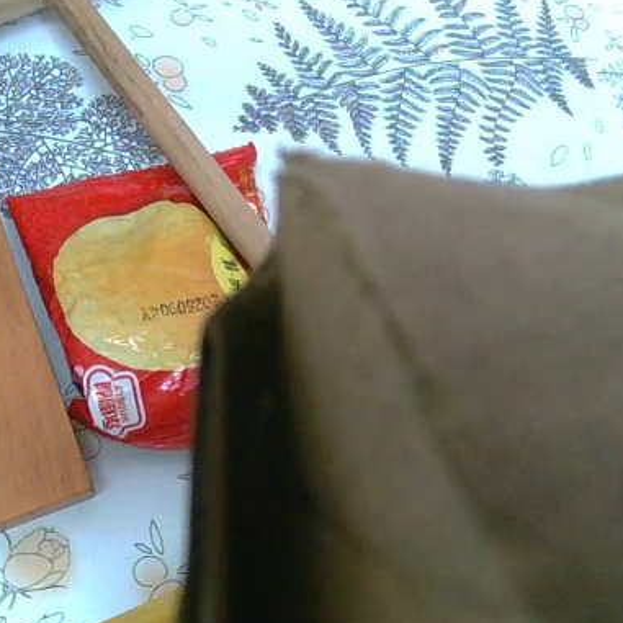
Q1. Suppose the wooden mallet moved straight down the image without any sideways drift. Would it end up in the right half of the frame?
A1. no

Q2. Would swinging the camera right bring the red snack packet seen at [134, 264] closer to the middle of the image?
A2. no

Q3. If the picture were mirrored top-to-bottom, would the wooden mallet then sit nearer the top edge than the red snack packet seen at [134, 264]?
A3. no

Q4. When handing tools across in bottom-to-top image order, which of the red snack packet seen at [134, 264] or the wooden mallet passes over last?
A4. the wooden mallet

Q5. Would nudging the camera leftward bring the wooden mallet closer to the middle of the view?
A5. yes

